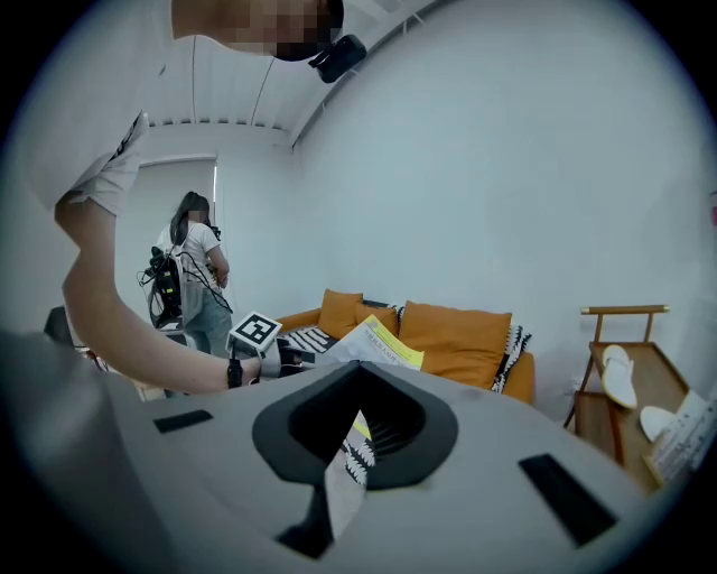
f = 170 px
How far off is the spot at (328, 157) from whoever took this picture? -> ~160.7 centimeters
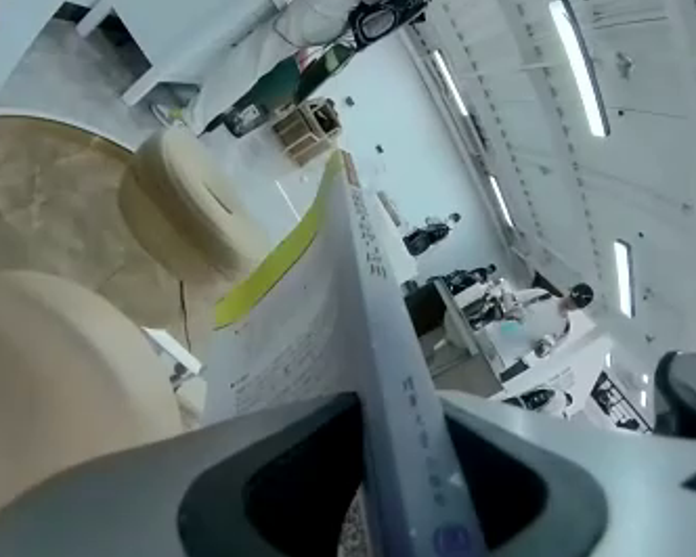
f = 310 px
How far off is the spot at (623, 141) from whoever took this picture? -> ~218.7 centimeters
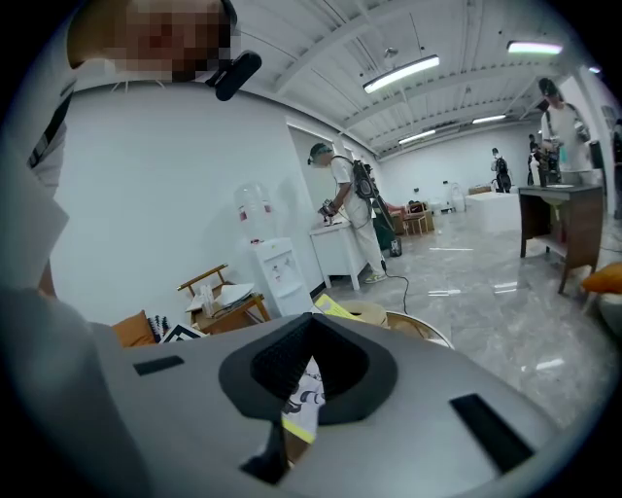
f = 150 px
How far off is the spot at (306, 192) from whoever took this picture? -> ~195.8 centimeters
